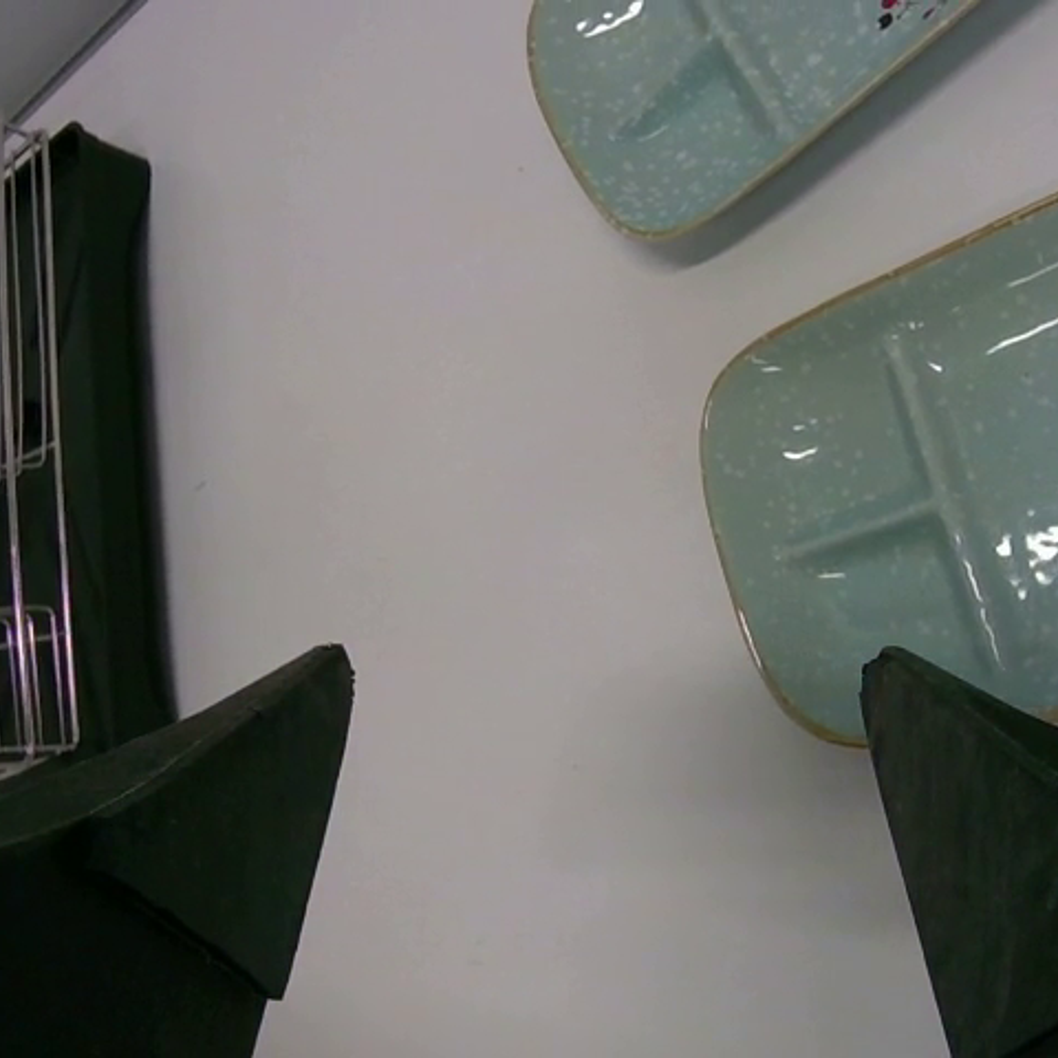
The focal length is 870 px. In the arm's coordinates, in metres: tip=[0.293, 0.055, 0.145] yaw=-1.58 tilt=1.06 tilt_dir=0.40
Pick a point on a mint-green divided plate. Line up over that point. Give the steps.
Mint-green divided plate: at (1019, 463)
Where the gripper would land: (895, 634)
Gap right in the picture ≈ 0.041 m
Gap up in the picture ≈ 0.050 m
Picture right, in the arm's axes = (cos(yaw), sin(yaw)) = (cos(-1.58), sin(-1.58)) = (-0.009, -1.000)
Picture up, in the arm's axes = (-sin(yaw), cos(yaw)) = (1.000, -0.009)
Move = gap right × picture right + gap up × picture up = 0.041 × (-0.009, -1.000) + 0.050 × (1.000, -0.009) = (0.050, -0.041) m
Target = tip + move = (0.293, 0.055) + (0.050, -0.041) = (0.343, 0.014) m
Distance to move = √(0.050² + (-0.041)²) = 0.065 m
Already lined up (within 0.02 m)? 0.065 ≥ 0.02, so no
